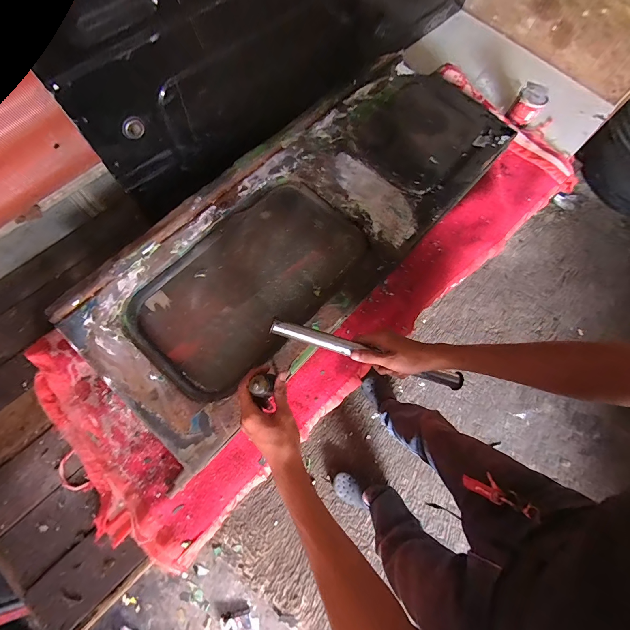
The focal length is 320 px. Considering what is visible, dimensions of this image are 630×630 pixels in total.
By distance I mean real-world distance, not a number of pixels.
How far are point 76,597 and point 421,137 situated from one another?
1100 millimetres

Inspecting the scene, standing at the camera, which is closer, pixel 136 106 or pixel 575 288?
pixel 136 106

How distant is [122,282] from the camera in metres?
0.583

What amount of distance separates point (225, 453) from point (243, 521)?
2.370 feet

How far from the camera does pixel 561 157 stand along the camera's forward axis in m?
0.818

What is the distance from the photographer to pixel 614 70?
0.828m

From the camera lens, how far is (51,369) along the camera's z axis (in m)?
0.562

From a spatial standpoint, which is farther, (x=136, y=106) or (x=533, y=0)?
(x=533, y=0)

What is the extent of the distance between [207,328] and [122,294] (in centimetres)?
16.3

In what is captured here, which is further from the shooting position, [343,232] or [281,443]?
[343,232]

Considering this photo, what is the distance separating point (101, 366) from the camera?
538mm

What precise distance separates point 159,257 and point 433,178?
23.55 inches

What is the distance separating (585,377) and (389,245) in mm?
378

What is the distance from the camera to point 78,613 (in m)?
0.509

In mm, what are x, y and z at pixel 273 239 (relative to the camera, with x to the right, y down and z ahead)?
(-87, -156, 660)

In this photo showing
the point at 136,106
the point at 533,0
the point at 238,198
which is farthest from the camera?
the point at 533,0

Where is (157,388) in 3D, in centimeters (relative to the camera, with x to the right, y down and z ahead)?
(-26.6, 12.3, 53.6)

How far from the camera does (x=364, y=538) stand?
1.116m

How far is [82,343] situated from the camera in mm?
545

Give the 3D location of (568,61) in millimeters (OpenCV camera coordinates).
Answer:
(712, -715, 893)

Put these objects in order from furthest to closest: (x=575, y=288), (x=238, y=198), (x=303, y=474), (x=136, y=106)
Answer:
(x=575, y=288)
(x=238, y=198)
(x=136, y=106)
(x=303, y=474)

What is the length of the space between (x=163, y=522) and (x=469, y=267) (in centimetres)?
78.7

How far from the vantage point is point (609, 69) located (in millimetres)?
831
